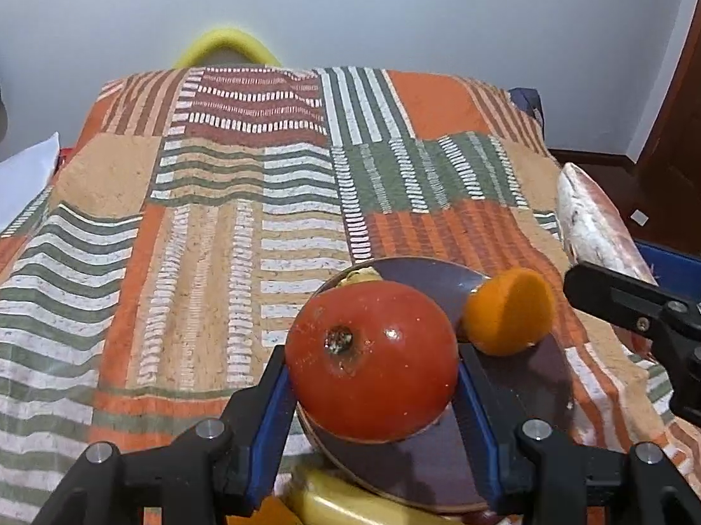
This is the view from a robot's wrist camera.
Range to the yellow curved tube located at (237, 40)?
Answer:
103.4 cm.
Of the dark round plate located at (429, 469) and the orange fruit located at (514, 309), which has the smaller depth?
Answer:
The dark round plate.
